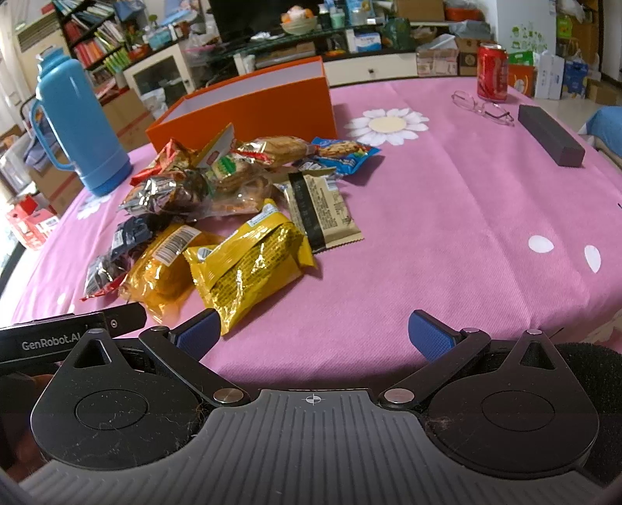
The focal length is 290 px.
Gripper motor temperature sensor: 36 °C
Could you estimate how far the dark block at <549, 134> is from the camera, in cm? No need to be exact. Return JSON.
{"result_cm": 30}
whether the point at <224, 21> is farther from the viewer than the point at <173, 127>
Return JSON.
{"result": true}
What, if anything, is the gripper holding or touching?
The gripper does not appear to be holding anything.
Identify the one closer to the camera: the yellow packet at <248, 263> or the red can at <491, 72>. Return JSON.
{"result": "yellow packet"}
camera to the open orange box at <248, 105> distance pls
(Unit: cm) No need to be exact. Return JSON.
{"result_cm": 36}
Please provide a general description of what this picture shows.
A two-fingered gripper is positioned before a table with a pink floral cloth, on which there are packaged snacks, an orange box, a blue jug, a red can, a pair of glasses and a dark block, with a cluttered room behind.
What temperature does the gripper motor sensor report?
36 °C
